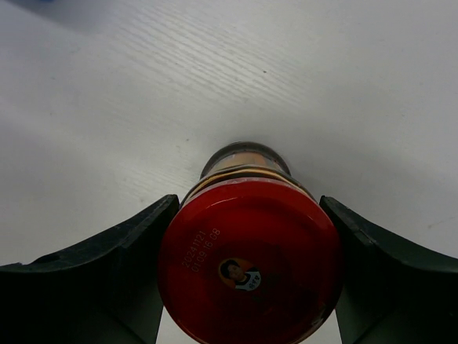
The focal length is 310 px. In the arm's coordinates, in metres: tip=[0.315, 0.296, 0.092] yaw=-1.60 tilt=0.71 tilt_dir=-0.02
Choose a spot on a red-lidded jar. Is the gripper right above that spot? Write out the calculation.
Red-lidded jar: pixel (252, 262)
Where the gripper would land: (248, 202)
Gap right in the image ≈ 0.002 m
Gap up in the image ≈ -0.005 m
Image right, in the arm's axes = (cos(yaw), sin(yaw)) = (cos(-1.60), sin(-1.60)) = (-0.029, -1.000)
Image up, in the arm's axes = (-sin(yaw), cos(yaw)) = (1.000, -0.029)
Move = gap right * image right + gap up * image up = 0.002 * (-0.029, -1.000) + (-0.005) * (1.000, -0.029) = (-0.005, -0.002) m
Goal = tip + move = (0.315, 0.296) + (-0.005, -0.002) = (0.310, 0.294) m
Distance to move = sqrt((-0.005)^2 + (-0.002)^2) = 0.005 m
Lined up (within 0.02 m)? 0.005 < 0.02, so yes
